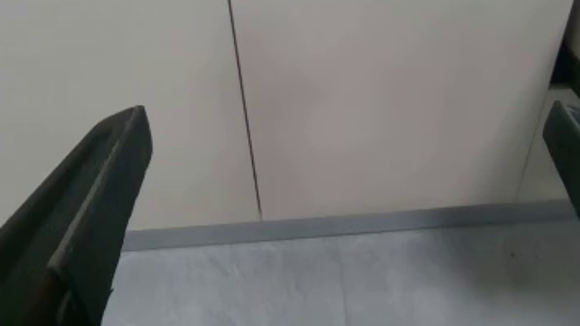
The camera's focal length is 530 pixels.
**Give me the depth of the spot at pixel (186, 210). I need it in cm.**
83.5 cm.

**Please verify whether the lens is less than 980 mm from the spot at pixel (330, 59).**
Yes.

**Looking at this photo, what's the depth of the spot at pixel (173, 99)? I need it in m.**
0.685 m.

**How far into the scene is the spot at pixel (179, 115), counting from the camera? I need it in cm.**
70.4 cm.

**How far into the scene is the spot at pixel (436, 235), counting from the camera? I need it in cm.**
94.4 cm.

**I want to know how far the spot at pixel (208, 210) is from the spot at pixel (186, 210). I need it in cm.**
3.5 cm.

